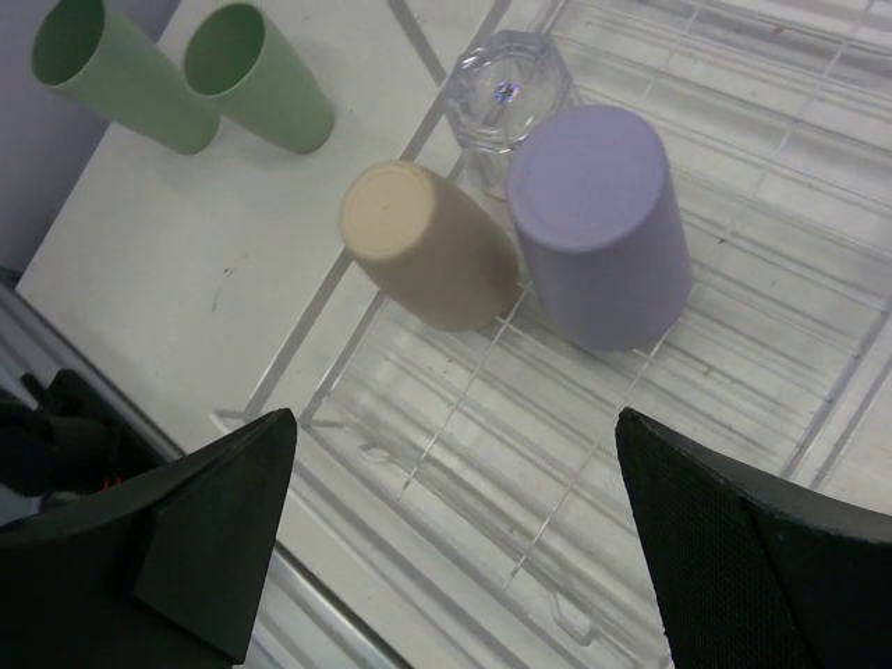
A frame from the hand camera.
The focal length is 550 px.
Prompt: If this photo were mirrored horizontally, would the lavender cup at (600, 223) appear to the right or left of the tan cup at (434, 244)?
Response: Left

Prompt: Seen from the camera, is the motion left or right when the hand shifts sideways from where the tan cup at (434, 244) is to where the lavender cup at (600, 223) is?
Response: Right

